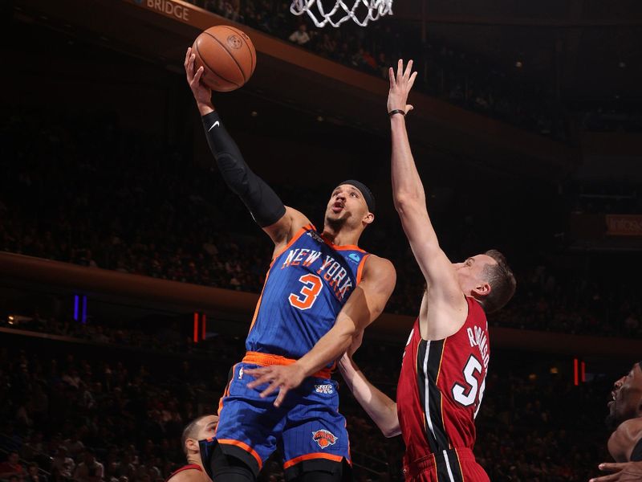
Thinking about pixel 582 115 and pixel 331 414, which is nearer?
pixel 331 414

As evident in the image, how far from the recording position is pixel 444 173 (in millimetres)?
27062

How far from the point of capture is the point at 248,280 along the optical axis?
62.7 ft

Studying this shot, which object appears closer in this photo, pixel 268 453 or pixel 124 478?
pixel 268 453

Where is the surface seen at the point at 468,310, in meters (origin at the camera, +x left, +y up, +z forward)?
(-0.72, -0.34, 4.20)

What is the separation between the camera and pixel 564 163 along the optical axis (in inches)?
1022

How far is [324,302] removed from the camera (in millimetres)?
4508

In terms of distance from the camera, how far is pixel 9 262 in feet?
49.0

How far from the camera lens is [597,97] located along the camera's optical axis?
94.3 feet

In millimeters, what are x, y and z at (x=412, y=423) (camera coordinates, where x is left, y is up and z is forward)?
(-445, -885, 4137)

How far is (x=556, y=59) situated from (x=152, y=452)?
66.4 ft

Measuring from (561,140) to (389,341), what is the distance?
28.4 feet

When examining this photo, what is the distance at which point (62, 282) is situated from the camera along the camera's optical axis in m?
16.0

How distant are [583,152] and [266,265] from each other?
12011 mm

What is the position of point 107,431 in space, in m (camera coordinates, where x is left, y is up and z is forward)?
(3.31, -2.95, 13.22)

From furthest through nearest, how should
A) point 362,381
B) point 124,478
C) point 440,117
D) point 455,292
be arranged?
1. point 440,117
2. point 124,478
3. point 362,381
4. point 455,292

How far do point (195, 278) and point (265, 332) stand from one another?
45.8ft

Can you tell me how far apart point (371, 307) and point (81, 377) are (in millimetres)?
11007

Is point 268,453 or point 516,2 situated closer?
point 268,453

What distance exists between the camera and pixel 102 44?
18.2 m

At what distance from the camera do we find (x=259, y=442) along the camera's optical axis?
4.20 metres

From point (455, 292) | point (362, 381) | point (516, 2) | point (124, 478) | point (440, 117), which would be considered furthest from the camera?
point (516, 2)

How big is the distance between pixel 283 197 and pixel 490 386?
24.0ft
